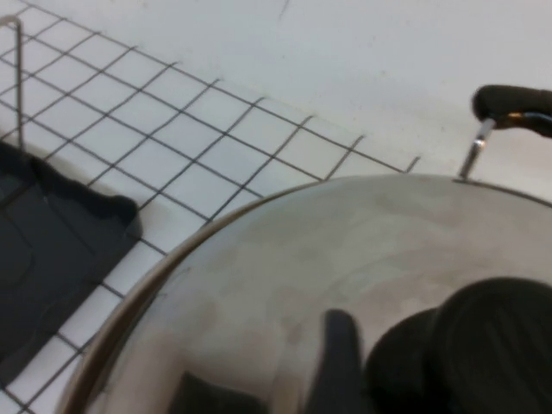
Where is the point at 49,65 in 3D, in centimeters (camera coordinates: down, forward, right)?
(-13.6, 46.9, -20.0)

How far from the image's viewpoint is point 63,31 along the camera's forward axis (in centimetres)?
50.1

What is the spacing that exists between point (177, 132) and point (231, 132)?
44mm

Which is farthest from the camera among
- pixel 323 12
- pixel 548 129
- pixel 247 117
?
pixel 247 117

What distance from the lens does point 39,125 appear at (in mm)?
422

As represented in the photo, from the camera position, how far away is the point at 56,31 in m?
0.500

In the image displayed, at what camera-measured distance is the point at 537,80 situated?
30.2cm

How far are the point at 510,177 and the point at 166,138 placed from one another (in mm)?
257

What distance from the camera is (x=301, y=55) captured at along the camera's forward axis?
396 millimetres

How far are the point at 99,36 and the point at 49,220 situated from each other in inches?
8.61

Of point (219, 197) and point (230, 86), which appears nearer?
point (219, 197)

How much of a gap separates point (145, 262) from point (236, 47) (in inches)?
7.88

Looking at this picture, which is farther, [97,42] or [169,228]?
[97,42]

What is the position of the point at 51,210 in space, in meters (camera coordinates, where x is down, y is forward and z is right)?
(-0.006, 0.369, -0.156)

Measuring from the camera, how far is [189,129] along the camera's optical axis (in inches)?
16.81

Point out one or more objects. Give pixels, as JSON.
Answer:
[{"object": "lid", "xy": [328, 260]}, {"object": "knob", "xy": [483, 346]}]

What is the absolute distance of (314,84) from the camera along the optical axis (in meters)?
0.408

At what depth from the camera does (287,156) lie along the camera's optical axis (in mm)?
411
